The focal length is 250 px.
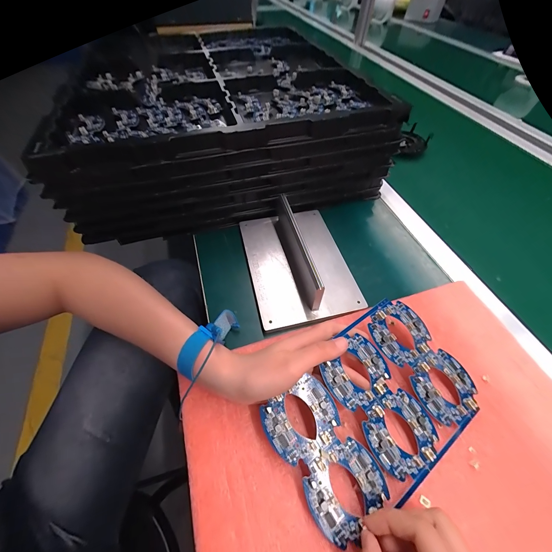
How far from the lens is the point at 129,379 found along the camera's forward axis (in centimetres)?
31.8

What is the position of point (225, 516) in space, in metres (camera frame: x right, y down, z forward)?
(-0.042, 0.202, 0.211)

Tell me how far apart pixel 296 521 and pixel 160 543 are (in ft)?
1.46

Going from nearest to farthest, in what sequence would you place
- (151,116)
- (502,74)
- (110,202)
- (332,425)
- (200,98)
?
(332,425)
(110,202)
(151,116)
(200,98)
(502,74)

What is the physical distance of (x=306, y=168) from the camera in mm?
388

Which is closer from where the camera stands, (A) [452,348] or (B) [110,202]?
(A) [452,348]

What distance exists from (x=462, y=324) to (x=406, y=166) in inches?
17.44

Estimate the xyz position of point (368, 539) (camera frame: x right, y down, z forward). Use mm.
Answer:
(69, 196, 186)

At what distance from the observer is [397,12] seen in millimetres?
1552

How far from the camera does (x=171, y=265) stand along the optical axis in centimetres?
35.8

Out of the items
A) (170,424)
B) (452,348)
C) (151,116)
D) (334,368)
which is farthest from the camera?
(170,424)

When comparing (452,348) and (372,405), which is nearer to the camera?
(372,405)

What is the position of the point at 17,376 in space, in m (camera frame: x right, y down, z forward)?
(-0.357, 0.139, 0.346)

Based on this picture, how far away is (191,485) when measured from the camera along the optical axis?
0.23 meters

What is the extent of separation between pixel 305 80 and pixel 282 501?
629mm

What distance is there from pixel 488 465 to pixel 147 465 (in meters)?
0.84

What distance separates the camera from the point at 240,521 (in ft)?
0.68

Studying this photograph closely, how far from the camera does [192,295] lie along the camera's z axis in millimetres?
350

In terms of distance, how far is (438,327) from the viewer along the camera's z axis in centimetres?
31.4

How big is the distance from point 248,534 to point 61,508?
281mm

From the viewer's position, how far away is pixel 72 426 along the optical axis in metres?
0.31

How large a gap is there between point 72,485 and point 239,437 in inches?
9.96

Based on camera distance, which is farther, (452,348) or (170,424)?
(170,424)
